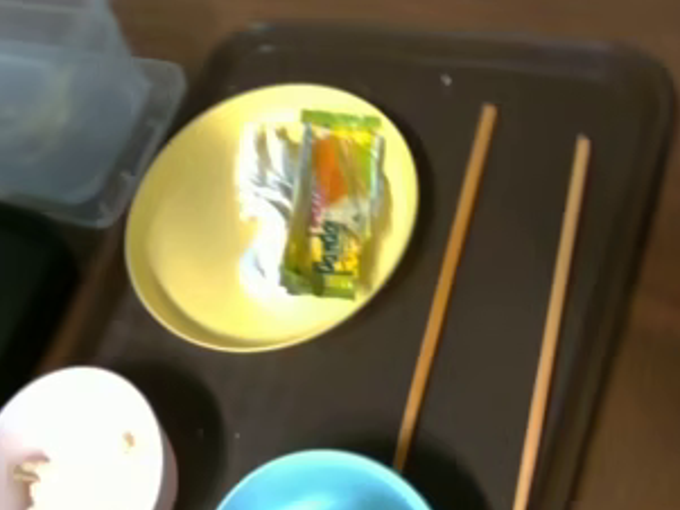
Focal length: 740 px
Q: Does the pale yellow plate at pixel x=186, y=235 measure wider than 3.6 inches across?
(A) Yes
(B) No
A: A
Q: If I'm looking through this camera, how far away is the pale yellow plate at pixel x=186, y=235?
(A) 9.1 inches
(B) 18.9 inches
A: B
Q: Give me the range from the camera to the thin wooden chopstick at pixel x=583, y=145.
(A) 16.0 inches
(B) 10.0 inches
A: A
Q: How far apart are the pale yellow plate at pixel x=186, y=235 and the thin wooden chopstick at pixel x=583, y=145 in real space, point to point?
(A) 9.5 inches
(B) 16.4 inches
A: A
